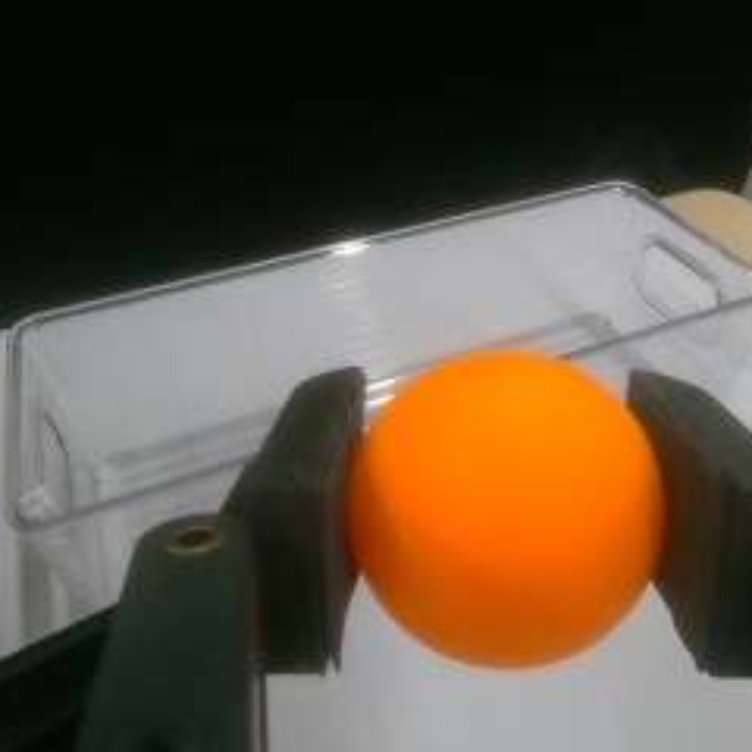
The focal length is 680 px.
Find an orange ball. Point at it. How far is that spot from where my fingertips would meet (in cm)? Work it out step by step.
Where the fingertips would meet: pixel (485, 415), depth ≈ 11.2 cm
Orange ball: pixel (502, 484), depth ≈ 7.0 cm
Ahead = object depth - fingertip depth = 7.0 - 11.2 = -4.2 cm
Right of the fingertips ≈ -0.1 cm
Down from the fingertips ≈ 0.5 cm
Straight-line distance = √(ahead² + right² + down²) = √((-4.2)² + (-0.1)² + 0.5²) = 4.2 cm
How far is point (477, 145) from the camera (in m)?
1.131
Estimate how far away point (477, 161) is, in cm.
115.2
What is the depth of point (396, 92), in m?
1.008
